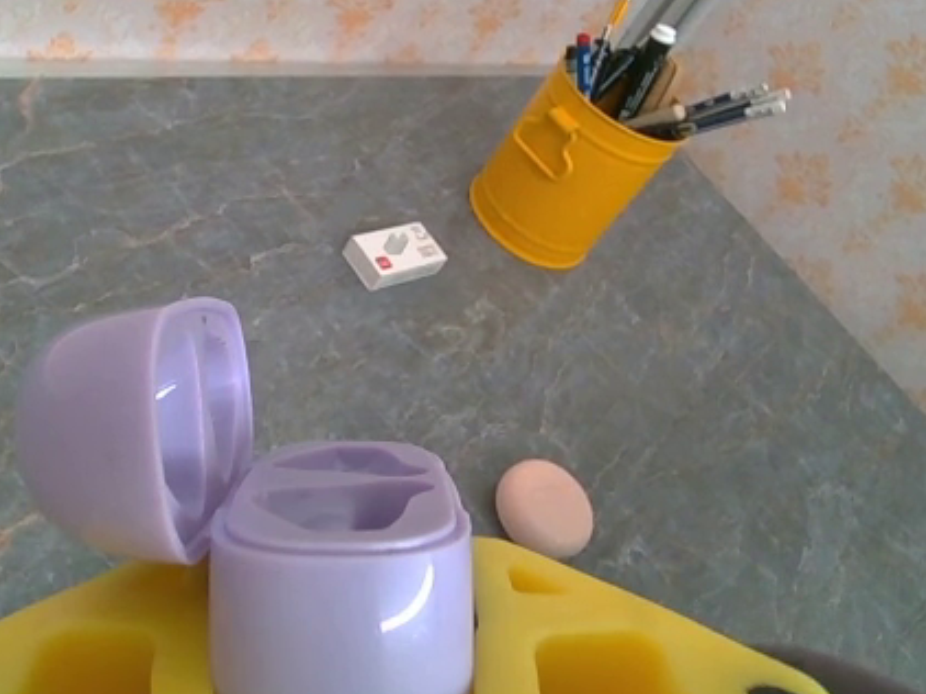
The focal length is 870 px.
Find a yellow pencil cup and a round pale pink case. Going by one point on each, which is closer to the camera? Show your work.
Yellow pencil cup: pixel (567, 178), depth ≈ 51.7 cm
Round pale pink case: pixel (547, 508), depth ≈ 40.9 cm
Compare the depths: 40.9 < 51.7
Answer: round pale pink case
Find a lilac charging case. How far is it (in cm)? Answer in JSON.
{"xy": [345, 607], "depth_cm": 6.0}
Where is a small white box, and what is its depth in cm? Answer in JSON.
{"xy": [396, 255], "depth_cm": 49.3}
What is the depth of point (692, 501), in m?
0.478
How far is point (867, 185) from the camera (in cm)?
70.4
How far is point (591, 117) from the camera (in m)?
0.490
